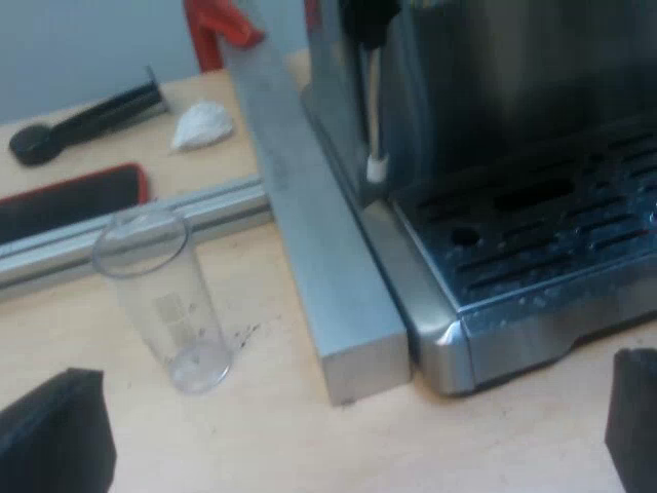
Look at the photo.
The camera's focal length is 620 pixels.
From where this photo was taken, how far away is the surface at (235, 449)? approx. 37 cm
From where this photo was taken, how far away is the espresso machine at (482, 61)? approx. 38 cm
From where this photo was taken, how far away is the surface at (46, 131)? approx. 61 cm
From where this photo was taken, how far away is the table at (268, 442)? approx. 37 cm
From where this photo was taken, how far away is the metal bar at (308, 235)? approx. 42 cm
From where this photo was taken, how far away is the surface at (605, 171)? approx. 41 cm
